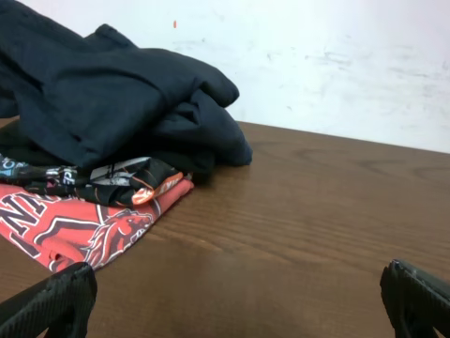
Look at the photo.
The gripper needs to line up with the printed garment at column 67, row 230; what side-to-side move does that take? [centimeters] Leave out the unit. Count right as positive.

-16.5

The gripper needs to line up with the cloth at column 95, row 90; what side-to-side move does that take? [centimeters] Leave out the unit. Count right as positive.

-12.7

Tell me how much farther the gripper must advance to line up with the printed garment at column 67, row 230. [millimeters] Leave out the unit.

163

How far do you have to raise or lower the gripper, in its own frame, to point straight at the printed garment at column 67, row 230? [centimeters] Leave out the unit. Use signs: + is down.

10.7

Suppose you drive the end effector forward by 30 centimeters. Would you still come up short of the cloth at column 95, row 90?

No

